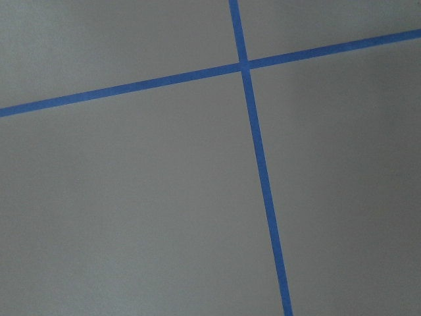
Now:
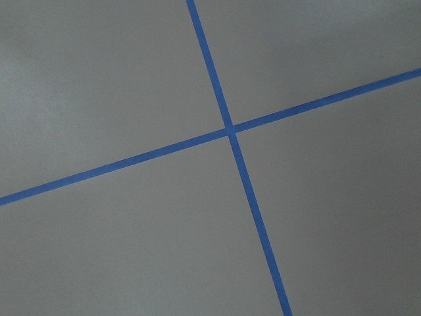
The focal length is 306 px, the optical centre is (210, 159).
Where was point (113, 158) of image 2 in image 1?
[114, 82]
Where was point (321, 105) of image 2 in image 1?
[347, 49]
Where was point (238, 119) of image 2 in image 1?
[254, 55]
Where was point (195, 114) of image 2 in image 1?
[208, 43]
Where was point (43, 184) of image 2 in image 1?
[35, 101]
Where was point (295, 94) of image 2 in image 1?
[319, 34]
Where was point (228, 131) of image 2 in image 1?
[242, 66]
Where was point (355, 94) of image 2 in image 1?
[384, 42]
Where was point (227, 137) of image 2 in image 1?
[240, 72]
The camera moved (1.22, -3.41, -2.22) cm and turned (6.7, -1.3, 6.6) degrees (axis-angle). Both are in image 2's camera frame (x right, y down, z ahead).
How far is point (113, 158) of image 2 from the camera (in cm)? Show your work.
Match in image 1: (114, 82)
Lens distortion: small
Corrected for the turn = (114, 82) rotated by (-6.7, 1.3, -6.6) degrees = (117, 130)
Shift in y = 130 - 158 = -28 px
Pixels from centre = 130 - 159 = -29 px
Depth = (focal length * move down - pixels from centre * move ahead) / shift = (306 * (-3.41) - (-29) * (-2.22)) / (-28) = (-1043.46 - 64.38) / (-28) = -1107.84 / (-28) = 39.6 cm
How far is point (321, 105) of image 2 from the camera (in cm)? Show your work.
Match in image 1: (347, 49)
Lens distortion: small
Corrected for the turn = (347, 49) rotated by (-6.7, 1.3, -6.6) degrees = (339, 72)
Shift in y = 72 - 105 = -33 px
Pixels from centre = 72 - 159 = -87 px
Depth = (focal length * move down - pixels from centre * move ahead) / shift = (306 * (-3.41) - (-87) * (-2.22)) / (-33) = (-1043.46 - 193.14) / (-33) = -1236.6 / (-33) = 37.5 cm
